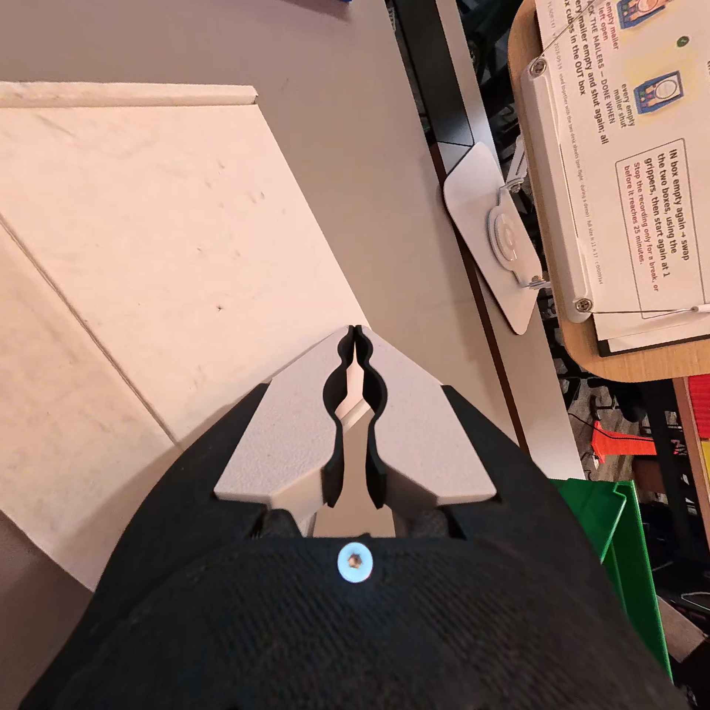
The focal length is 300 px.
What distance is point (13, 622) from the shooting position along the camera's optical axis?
0.109m

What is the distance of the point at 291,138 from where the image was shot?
210mm

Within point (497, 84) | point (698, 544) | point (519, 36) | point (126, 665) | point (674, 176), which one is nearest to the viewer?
point (126, 665)

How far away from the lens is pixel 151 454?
0.324 ft

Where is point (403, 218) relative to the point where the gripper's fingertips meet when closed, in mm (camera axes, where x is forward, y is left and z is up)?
(126, -46, 114)

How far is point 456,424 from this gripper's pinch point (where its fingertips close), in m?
0.084

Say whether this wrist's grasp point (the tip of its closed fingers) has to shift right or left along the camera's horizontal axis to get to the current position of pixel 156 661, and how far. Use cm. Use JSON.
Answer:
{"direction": "left", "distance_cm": 2.7}

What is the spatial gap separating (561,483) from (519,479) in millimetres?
327

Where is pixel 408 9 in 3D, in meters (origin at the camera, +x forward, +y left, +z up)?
(0.323, -0.058, 0.374)

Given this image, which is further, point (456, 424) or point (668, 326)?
point (668, 326)

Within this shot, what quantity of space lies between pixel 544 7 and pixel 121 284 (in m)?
0.362

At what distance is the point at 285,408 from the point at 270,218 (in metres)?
0.092

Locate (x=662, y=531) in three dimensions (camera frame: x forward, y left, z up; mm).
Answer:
(1523, -1570, -903)

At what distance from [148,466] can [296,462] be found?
2.48 inches

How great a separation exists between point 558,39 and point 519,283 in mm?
244

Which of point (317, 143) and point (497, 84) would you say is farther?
point (497, 84)

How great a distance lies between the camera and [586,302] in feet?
0.812

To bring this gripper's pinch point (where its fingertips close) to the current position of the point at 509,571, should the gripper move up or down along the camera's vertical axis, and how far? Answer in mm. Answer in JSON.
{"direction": "down", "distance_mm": 50}

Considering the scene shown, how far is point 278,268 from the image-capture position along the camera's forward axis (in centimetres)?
13.2

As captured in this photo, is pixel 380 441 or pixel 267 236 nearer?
pixel 380 441

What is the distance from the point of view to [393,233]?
268mm

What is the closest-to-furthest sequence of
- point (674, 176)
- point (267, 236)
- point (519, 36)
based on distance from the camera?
point (267, 236) < point (674, 176) < point (519, 36)

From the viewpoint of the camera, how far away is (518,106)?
0.257 metres

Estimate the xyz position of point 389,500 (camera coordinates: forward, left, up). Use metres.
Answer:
(0.073, -0.009, -0.036)

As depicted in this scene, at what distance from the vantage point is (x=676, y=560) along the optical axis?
1.495m

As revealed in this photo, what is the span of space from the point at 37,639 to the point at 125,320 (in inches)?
5.00

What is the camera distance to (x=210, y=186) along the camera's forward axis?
0.118m
